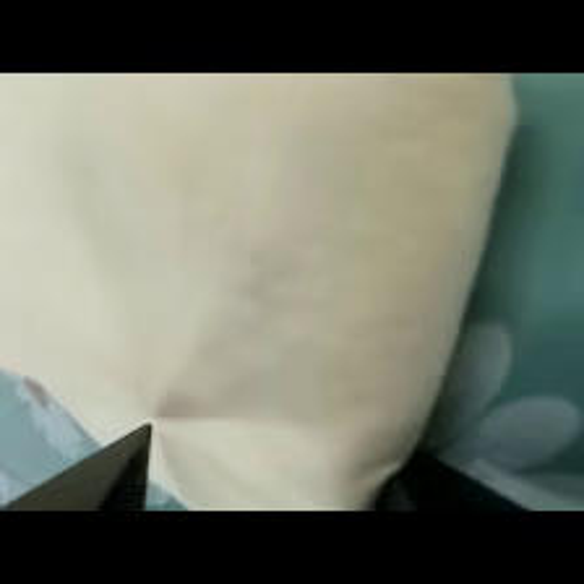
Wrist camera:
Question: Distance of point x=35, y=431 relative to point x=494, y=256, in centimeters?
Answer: 43.3 cm

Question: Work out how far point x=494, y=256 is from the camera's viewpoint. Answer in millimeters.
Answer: 124 mm

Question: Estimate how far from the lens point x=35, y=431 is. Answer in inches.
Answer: 18.9 in

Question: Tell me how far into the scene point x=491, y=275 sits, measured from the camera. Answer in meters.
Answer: 0.126 m

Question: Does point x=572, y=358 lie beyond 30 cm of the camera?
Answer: no

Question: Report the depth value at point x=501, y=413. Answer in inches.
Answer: 5.4 in

